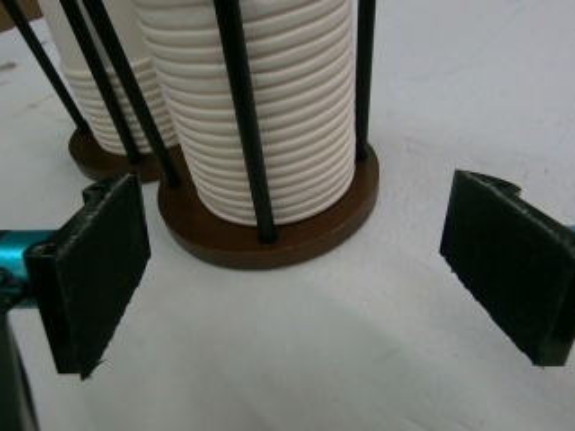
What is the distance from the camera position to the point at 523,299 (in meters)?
0.08

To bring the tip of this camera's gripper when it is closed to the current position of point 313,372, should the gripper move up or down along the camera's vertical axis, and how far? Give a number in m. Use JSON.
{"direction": "down", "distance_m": 0.045}

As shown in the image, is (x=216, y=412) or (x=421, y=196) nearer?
(x=216, y=412)

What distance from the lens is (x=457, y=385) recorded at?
0.399 feet

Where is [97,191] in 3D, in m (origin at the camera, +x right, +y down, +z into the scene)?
(-0.045, -0.006, 0.090)

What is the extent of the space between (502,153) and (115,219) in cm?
18.7

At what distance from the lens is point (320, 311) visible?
0.478ft

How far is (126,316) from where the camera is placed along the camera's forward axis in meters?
0.15

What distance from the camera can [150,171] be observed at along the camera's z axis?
0.21 meters

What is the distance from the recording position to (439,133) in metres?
0.22

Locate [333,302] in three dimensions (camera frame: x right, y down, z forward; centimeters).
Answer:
(1.7, 3.3, 14.8)

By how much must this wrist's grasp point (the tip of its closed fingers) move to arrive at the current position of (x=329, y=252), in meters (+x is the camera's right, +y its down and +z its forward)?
(0.016, 0.009, 0.053)

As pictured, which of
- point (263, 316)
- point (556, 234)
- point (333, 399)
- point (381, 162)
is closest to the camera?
point (556, 234)

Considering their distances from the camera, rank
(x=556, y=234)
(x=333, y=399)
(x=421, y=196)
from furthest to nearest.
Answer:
(x=421, y=196)
(x=333, y=399)
(x=556, y=234)

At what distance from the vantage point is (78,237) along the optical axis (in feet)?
0.24

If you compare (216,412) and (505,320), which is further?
(216,412)

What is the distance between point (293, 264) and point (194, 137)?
6.5 centimetres

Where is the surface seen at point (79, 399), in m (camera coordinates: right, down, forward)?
(-0.072, 0.064, 0.130)

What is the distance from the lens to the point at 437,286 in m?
0.15

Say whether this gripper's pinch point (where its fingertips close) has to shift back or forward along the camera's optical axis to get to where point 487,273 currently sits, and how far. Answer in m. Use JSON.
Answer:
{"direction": "back", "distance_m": 0.020}

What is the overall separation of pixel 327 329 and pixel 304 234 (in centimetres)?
4.0

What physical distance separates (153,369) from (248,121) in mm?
92

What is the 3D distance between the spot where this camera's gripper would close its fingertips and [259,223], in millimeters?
43

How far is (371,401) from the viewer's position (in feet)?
0.40

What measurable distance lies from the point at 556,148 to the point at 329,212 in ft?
0.40

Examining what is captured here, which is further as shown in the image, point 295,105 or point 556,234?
point 295,105

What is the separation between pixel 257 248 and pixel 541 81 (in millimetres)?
210
